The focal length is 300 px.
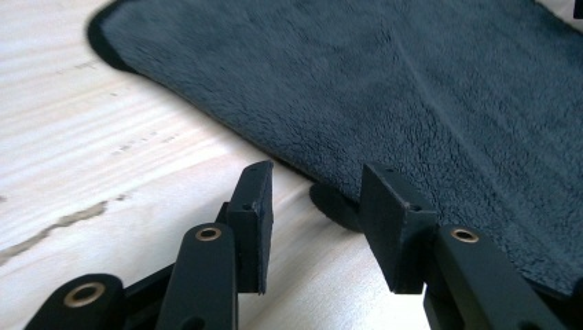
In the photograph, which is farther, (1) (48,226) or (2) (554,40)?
(2) (554,40)

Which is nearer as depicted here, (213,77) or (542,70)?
(213,77)

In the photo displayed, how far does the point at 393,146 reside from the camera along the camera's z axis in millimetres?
167

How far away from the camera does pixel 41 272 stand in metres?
0.108

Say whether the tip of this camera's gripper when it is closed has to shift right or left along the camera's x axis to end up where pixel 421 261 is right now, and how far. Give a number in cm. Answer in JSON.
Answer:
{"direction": "right", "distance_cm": 2.3}

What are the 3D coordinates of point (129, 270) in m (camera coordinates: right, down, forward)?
(-0.062, 0.040, 0.114)

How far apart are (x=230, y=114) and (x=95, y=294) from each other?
0.377 feet

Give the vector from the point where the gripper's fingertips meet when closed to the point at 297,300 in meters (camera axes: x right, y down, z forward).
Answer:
(-0.007, 0.047, 0.006)

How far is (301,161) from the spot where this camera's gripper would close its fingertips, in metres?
0.038

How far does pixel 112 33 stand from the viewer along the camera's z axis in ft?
0.565

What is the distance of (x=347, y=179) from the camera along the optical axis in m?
0.149

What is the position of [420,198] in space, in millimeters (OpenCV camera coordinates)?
(34, 9, 78)

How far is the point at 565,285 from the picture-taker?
5.60 inches

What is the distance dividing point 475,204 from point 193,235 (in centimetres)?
15.1

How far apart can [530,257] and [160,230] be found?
17.7cm

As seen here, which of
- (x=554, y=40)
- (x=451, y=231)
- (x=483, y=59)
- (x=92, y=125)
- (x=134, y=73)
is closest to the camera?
(x=451, y=231)

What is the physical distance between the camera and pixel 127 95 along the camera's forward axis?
154 mm

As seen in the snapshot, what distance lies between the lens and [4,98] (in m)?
0.140

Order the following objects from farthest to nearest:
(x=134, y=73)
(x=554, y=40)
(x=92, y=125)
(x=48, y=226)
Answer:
(x=554, y=40), (x=134, y=73), (x=92, y=125), (x=48, y=226)

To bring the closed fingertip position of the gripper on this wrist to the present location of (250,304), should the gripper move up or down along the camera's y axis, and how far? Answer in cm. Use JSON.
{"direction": "down", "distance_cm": 4.7}

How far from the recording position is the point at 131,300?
63 mm

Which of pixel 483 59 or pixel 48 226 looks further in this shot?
pixel 483 59

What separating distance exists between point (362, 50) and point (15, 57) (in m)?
0.200

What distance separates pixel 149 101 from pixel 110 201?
2.23 inches

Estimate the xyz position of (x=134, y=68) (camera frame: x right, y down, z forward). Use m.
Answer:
(-0.086, -0.053, 0.162)

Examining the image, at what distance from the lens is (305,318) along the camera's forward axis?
0.384 feet

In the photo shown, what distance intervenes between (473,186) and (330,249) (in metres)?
0.093
